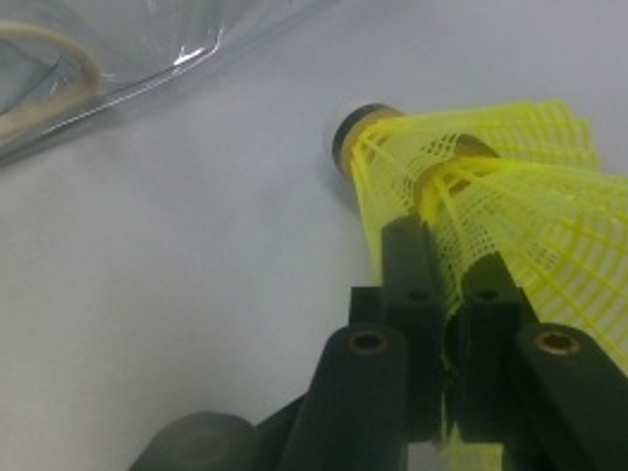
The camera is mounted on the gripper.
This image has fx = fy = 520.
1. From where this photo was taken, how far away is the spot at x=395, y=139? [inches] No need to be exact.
5 in.
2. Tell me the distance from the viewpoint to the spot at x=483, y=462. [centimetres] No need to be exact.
11 cm.
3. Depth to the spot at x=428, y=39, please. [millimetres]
208 mm.
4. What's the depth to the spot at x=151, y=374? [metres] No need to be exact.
0.15 m.
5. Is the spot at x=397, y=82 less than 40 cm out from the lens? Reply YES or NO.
YES.
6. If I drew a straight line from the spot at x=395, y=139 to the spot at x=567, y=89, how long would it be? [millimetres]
88 mm.
